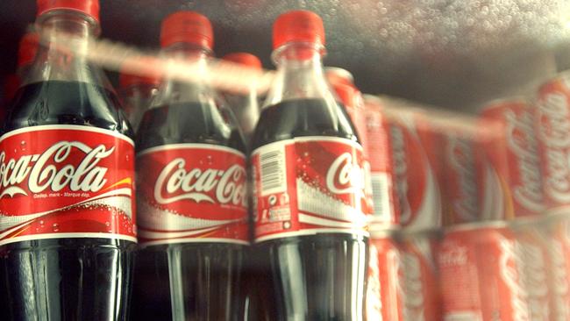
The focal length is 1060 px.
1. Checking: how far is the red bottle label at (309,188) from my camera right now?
68.5cm
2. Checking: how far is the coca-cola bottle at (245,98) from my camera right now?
78.6cm
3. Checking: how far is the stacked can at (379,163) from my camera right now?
78.0cm
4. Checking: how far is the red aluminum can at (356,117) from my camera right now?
76.8cm
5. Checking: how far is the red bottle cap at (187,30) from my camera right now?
71.5cm
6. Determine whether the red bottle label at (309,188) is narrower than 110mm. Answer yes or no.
yes
